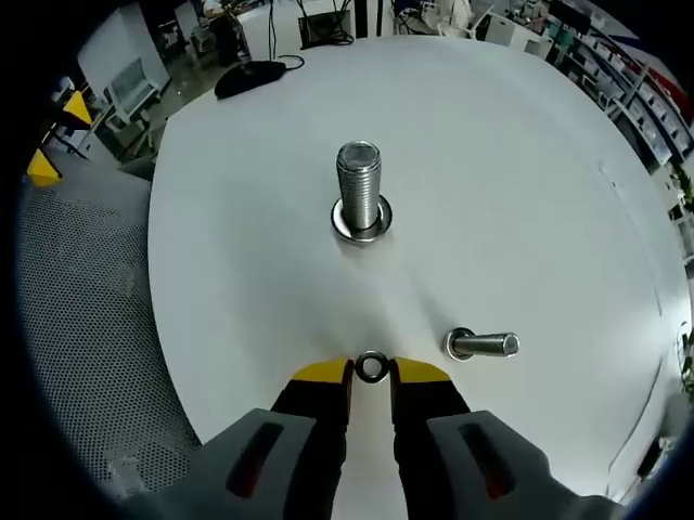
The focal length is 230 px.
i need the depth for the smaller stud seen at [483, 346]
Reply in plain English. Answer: That's 0.081 m.
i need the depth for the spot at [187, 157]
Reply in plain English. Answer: That's 0.195 m.
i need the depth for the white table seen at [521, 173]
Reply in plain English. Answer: That's 0.167 m.
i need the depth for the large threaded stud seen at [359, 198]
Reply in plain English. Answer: That's 0.102 m.
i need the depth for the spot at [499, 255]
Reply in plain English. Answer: That's 0.141 m.
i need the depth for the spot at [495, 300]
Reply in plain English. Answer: That's 0.131 m.
